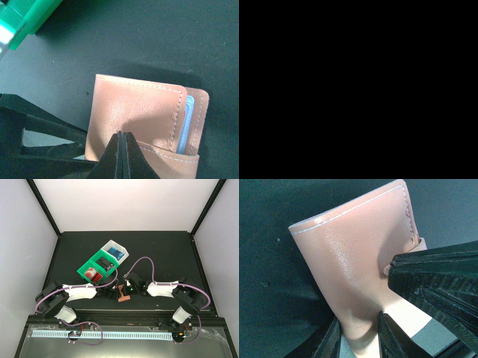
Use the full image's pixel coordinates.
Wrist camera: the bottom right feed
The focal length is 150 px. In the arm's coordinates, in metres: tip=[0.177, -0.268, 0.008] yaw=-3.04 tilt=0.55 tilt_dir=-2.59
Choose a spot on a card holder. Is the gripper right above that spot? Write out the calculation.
Card holder: pixel (351, 264)
Where the gripper would land: (359, 320)
Error right in the picture: about -0.011 m
Error up in the picture: about 0.039 m
Picture right, in the arm's axes = (cos(yaw), sin(yaw)) = (cos(-3.04), sin(-3.04)) = (-0.995, -0.101)
Picture up, in the arm's axes = (-sin(yaw), cos(yaw)) = (0.101, -0.995)
Move = error right * picture right + error up * picture up = -0.011 * (-0.995, -0.101) + 0.039 * (0.101, -0.995) = (0.015, -0.038) m
Target = tip + move = (0.177, -0.268) + (0.015, -0.038) = (0.192, -0.306) m
Distance to move = sqrt(0.015^2 + (-0.038)^2) = 0.041 m
Lined up (within 0.02 m)? 0.041 >= 0.02, so no
